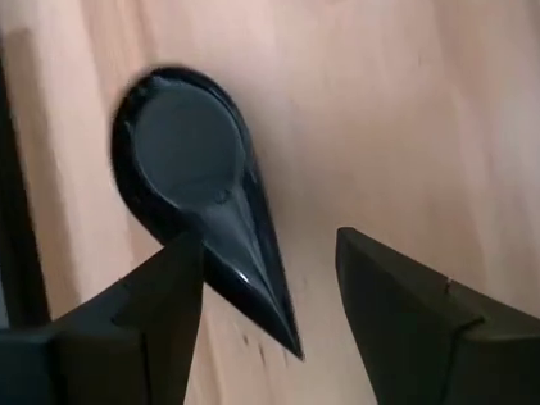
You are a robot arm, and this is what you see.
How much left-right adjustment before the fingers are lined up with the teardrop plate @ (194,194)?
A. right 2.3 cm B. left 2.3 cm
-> B
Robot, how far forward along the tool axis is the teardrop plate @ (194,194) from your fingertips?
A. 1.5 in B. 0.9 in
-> B
